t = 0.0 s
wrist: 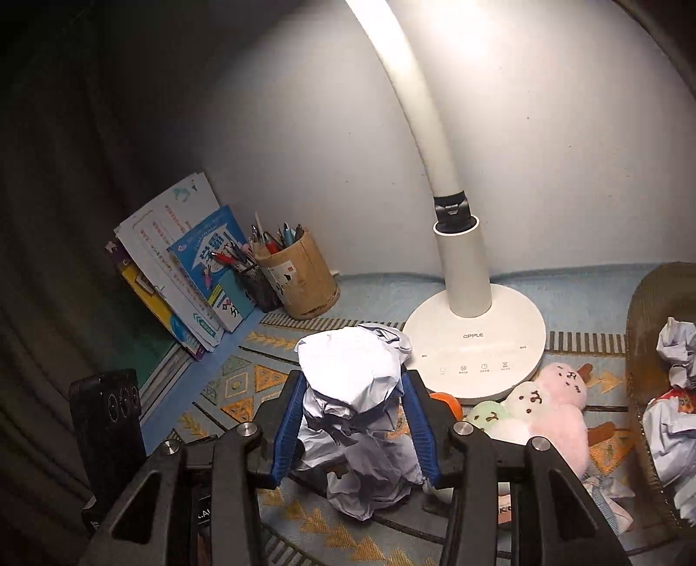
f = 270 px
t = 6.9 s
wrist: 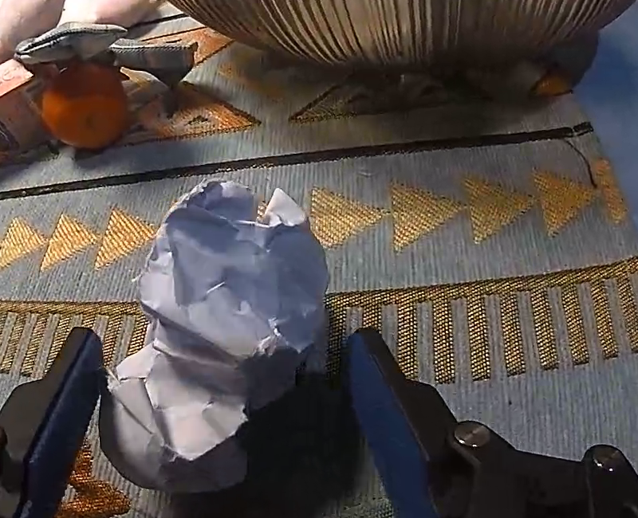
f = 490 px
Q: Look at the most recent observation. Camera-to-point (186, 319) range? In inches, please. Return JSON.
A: {"estimate_in": 3.9}
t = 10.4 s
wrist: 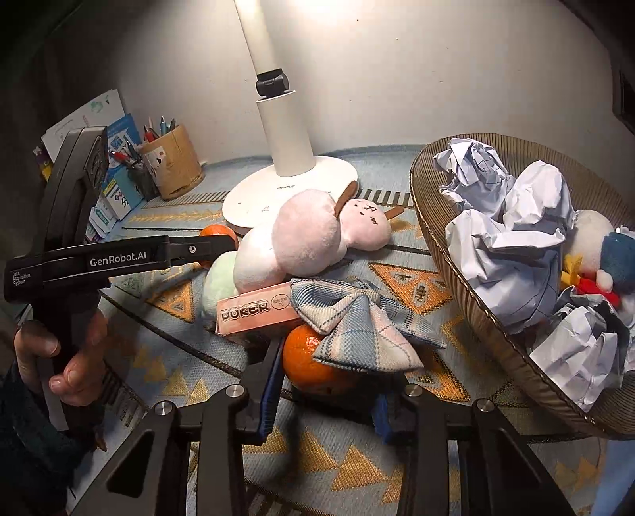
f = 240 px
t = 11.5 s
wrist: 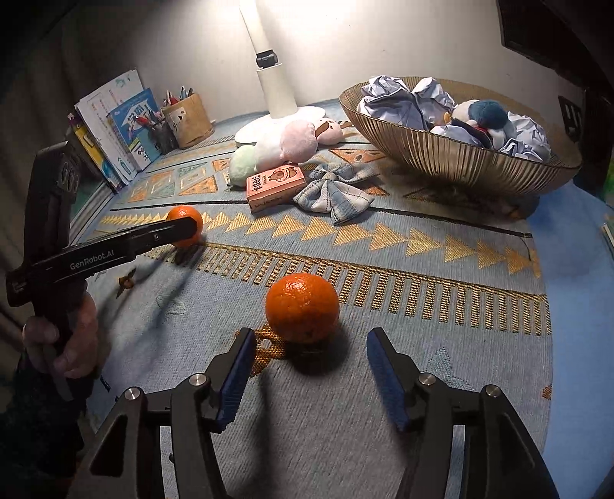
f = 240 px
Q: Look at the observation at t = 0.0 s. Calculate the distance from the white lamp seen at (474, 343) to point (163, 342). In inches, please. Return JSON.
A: {"estimate_in": 21.9}
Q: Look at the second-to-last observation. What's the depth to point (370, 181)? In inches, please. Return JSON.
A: {"estimate_in": 10.3}
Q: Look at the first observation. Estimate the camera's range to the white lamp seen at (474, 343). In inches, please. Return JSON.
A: {"estimate_in": 9.6}
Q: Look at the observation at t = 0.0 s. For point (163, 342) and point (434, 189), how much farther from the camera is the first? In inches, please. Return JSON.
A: {"estimate_in": 9.8}
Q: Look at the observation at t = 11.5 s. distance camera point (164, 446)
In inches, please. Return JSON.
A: {"estimate_in": 4.1}
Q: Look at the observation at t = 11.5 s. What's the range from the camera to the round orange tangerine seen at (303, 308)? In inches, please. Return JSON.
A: {"estimate_in": 4.3}
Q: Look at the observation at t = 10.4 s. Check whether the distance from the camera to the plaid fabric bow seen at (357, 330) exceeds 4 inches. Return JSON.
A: {"estimate": false}
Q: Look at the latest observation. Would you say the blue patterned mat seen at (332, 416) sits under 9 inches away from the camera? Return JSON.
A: {"estimate": true}
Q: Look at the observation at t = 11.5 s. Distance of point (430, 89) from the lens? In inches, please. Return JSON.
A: {"estimate_in": 6.2}
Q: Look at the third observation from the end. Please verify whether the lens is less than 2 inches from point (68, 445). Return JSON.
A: {"estimate": false}
